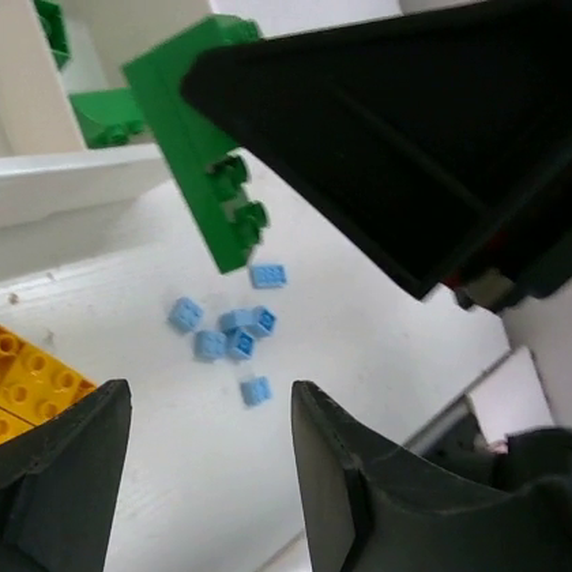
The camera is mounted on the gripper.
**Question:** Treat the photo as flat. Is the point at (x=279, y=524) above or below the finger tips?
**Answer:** Below.

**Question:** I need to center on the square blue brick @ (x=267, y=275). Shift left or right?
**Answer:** right

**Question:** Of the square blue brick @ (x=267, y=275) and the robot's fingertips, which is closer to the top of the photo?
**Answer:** The square blue brick @ (x=267, y=275).

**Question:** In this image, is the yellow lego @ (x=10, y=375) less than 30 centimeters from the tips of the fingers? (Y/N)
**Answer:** Y.

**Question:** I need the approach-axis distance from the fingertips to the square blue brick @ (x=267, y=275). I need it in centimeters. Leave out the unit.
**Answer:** 19.9

